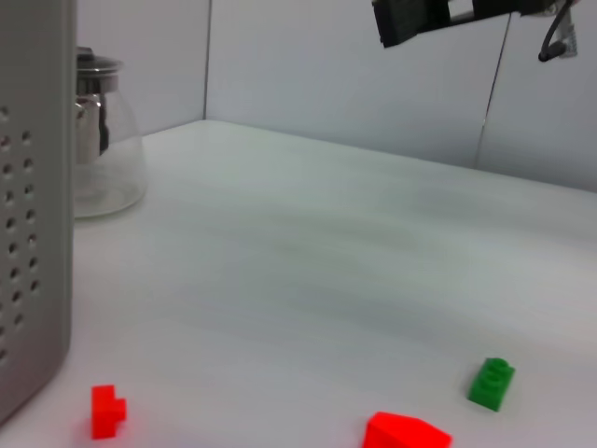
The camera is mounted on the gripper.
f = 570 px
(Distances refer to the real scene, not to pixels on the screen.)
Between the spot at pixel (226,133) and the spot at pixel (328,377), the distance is 546 mm.
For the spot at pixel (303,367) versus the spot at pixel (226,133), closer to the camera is the spot at pixel (303,367).
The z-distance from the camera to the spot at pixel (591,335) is 368 mm.
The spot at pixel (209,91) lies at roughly 848 mm from the camera.
